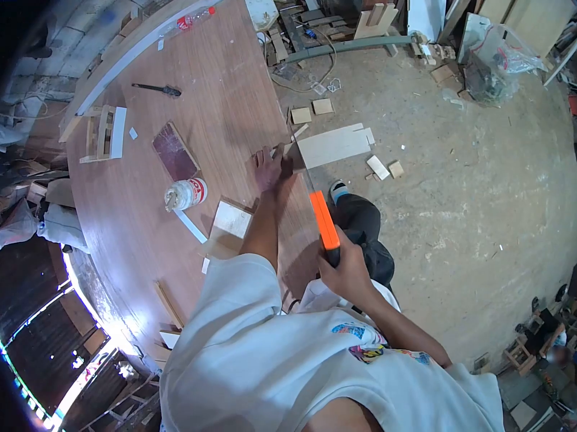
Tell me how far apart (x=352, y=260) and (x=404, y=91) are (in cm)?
132.8

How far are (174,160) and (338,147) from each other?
50.5 centimetres

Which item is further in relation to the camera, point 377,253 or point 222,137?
point 222,137

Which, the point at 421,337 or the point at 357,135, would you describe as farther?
the point at 357,135

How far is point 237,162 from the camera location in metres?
0.62

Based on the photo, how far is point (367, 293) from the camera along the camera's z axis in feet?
1.01

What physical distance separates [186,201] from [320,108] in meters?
1.02

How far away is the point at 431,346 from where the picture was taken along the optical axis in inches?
11.42

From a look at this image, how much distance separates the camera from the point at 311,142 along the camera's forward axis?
54.0 centimetres

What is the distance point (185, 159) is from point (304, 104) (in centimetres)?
88.0

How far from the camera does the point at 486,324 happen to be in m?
1.46

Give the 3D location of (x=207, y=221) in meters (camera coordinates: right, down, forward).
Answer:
(-0.260, 0.016, 0.675)

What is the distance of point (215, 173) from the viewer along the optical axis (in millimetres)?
641

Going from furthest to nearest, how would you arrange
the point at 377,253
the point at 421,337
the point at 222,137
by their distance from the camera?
the point at 222,137, the point at 377,253, the point at 421,337

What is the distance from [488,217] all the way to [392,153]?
0.99m

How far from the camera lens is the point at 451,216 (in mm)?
1264

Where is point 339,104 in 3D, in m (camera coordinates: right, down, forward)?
(0.291, -0.682, 1.201)

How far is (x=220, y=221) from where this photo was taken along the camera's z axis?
0.65 m

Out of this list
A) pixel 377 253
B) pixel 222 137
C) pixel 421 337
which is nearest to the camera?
pixel 421 337

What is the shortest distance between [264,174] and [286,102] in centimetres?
91.0

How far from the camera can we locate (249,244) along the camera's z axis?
36.9cm

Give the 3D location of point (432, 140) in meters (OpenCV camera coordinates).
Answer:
(0.914, -0.504, 1.159)

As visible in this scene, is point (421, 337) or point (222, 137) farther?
point (222, 137)
